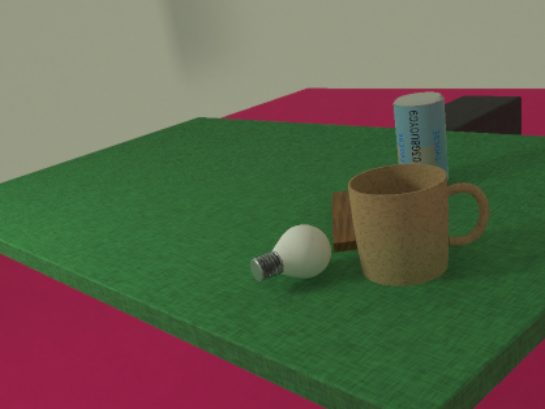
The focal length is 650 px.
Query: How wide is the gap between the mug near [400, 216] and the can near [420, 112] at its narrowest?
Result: approximately 7.3 inches
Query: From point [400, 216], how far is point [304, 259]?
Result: approximately 4.3 inches
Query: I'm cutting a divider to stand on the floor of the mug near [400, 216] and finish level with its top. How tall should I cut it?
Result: approximately 3.5 inches
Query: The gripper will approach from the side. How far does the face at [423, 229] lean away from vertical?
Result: approximately 2°
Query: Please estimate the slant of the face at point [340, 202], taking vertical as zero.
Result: approximately 90°
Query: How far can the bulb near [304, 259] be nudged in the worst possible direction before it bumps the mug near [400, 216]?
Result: approximately 1.1 inches
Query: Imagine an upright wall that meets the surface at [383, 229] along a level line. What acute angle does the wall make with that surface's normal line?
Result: approximately 88°
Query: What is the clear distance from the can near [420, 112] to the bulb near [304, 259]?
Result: approximately 9.4 inches
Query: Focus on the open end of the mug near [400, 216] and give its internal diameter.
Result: approximately 3.7 inches
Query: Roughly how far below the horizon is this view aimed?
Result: approximately 19°
